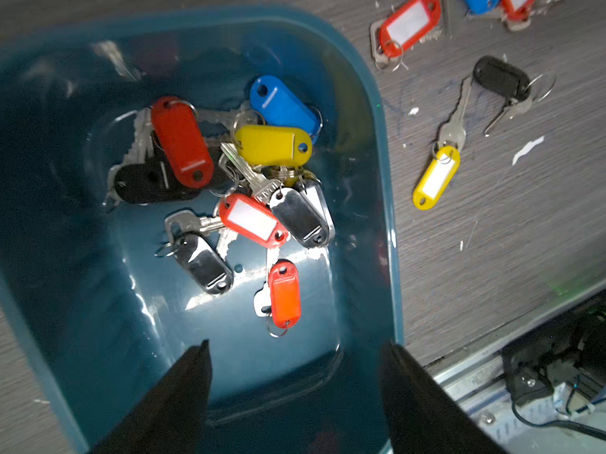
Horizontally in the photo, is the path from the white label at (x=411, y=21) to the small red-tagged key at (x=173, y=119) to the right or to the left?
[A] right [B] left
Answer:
B
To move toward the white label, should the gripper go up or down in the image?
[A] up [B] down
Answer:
A
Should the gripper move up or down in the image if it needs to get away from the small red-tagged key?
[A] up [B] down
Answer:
B
